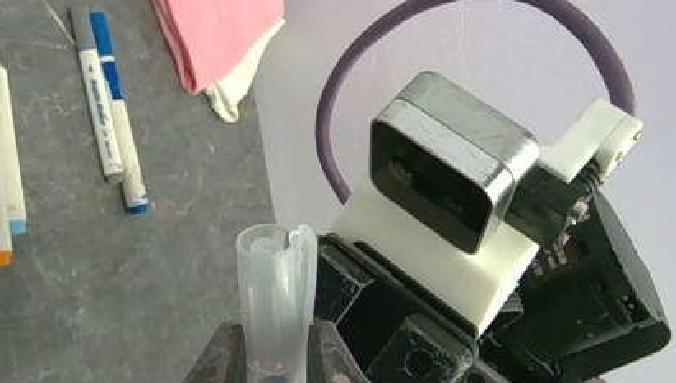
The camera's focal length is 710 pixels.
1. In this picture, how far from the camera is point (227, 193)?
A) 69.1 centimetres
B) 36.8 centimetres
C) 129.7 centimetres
A) 69.1 centimetres
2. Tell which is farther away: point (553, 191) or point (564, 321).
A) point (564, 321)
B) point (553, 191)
A) point (564, 321)
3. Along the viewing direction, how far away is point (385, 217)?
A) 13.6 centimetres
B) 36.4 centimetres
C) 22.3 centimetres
C) 22.3 centimetres
